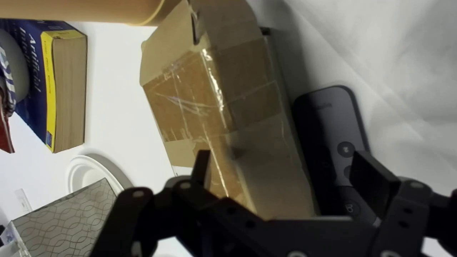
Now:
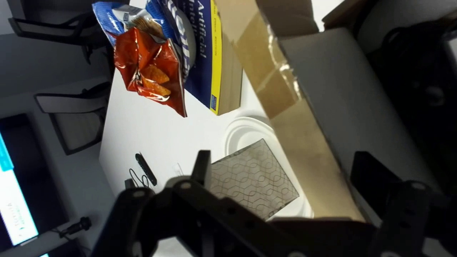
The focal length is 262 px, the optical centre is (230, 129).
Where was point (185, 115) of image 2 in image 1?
[11, 150]
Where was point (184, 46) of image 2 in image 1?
[7, 80]
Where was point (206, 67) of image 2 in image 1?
[40, 103]
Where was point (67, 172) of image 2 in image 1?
out of view
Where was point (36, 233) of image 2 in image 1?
out of view
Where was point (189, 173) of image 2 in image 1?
[35, 201]
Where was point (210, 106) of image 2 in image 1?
[46, 142]
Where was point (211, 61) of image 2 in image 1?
[46, 98]
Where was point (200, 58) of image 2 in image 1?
[35, 91]
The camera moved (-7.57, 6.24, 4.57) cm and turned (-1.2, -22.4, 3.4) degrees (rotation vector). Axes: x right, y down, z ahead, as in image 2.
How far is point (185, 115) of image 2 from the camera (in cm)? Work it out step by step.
Match in image 1: (11, 150)
Lens distortion: small
Corrected for the turn = (11, 150) rotated by (1.2, 22.4, -3.4) degrees = (149, 149)
Disparity in x = 149 − 185 = -36 px
Pixels from centre = 149 − 230 = -81 px
Depth = (focal length × move right − pixels from centre × move ahead) / disparity = (262 × (-7.57) − (-81) × 4.57) / (-36) = (-1983.34 − (-370.17)) / (-36) = -1613.17 / (-36) = 44.8 cm
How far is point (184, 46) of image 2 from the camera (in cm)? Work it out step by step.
Match in image 1: (7, 80)
Lens distortion: small
Corrected for the turn = (7, 80) rotated by (1.2, 22.4, -3.4) degrees = (142, 93)
Disparity in y = 93 − 46 = 47 px
Pixels from centre = 93 − 129 = -36 px
Depth = (focal length × move down − pixels from centre × move ahead) / disparity = (262 × 6.24 − (-36) × 4.57) / 47 = (1634.88 − (-164.52)) / 47 = 1799.4 / 47 = 38.3 cm
